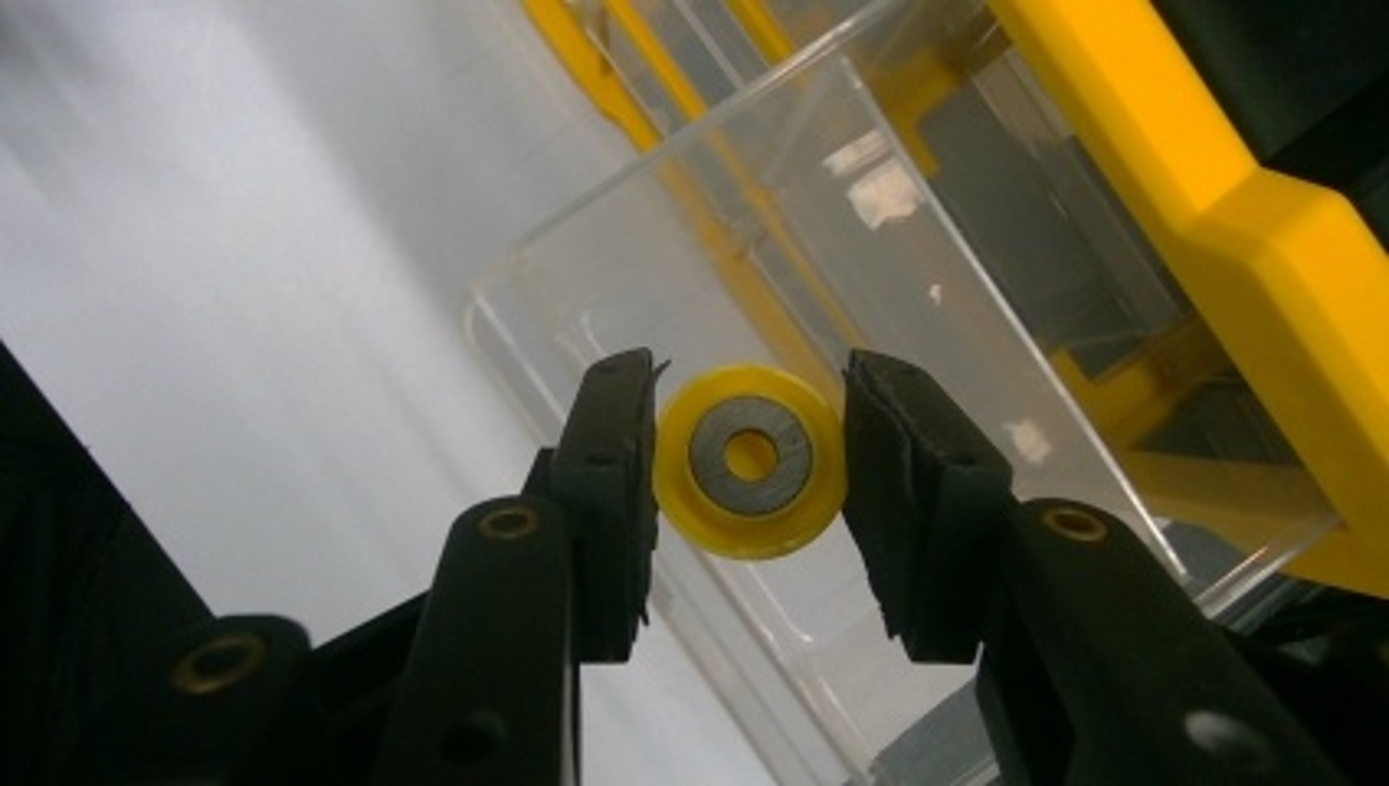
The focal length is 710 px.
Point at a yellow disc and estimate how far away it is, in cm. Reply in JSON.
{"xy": [745, 414], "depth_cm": 8.7}
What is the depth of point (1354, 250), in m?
0.10
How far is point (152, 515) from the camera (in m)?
0.38
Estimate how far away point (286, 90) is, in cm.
39.2
